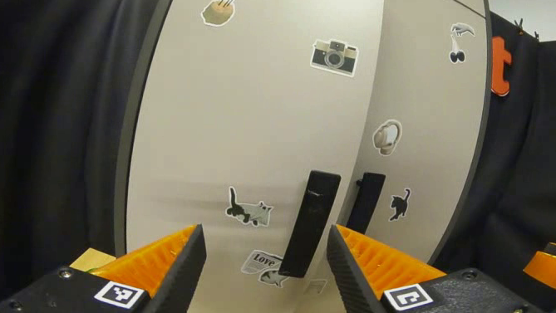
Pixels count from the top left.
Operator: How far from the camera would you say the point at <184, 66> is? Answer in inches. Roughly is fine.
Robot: 8 inches
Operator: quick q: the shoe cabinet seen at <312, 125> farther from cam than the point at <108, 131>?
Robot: no
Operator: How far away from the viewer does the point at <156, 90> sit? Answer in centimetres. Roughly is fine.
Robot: 21 centimetres
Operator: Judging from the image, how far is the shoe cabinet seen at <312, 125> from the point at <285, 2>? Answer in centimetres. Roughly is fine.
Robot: 12 centimetres
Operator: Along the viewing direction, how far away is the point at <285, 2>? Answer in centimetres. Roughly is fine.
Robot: 19 centimetres
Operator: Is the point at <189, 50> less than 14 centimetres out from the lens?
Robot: no
